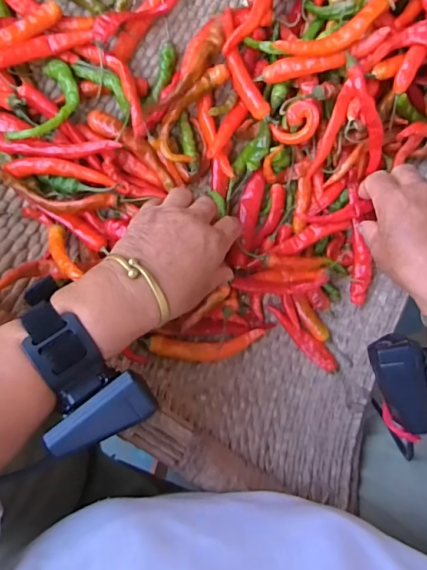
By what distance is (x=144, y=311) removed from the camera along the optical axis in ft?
0.924

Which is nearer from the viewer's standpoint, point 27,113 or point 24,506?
point 24,506

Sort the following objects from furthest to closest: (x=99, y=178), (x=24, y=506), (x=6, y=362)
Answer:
(x=99, y=178) > (x=24, y=506) > (x=6, y=362)

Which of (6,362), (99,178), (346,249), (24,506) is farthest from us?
(346,249)

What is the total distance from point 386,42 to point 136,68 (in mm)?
213

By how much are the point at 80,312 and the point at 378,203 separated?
0.238m

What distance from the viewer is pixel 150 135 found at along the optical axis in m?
0.398

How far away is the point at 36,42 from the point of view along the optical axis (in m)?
0.369

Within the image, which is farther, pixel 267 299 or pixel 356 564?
pixel 267 299

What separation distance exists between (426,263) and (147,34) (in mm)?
308

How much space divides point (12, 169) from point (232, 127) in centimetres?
19.5

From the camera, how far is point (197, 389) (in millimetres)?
394

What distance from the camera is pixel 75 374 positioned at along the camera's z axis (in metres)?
0.271

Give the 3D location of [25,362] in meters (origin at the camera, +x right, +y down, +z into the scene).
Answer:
(-0.112, 0.046, 0.260)

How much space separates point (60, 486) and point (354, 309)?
1.001 ft

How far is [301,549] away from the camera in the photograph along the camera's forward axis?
0.870ft

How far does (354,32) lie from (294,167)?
0.115 m

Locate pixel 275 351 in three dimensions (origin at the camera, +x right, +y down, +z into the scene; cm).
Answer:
(5.9, 6.3, 42.4)

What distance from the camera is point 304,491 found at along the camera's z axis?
384mm

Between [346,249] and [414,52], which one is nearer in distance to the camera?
[414,52]

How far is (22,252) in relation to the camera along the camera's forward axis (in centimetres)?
38.5

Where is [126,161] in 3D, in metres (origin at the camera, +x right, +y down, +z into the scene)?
(-0.079, -0.113, 0.399)

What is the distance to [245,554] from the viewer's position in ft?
0.831
